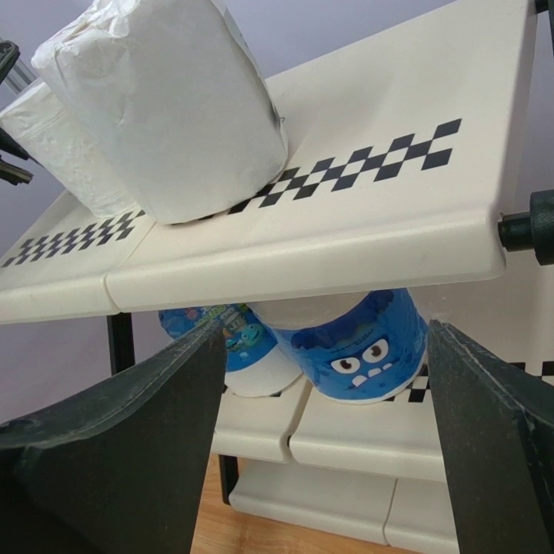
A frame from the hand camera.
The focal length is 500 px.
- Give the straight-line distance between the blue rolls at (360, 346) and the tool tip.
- 208 millimetres
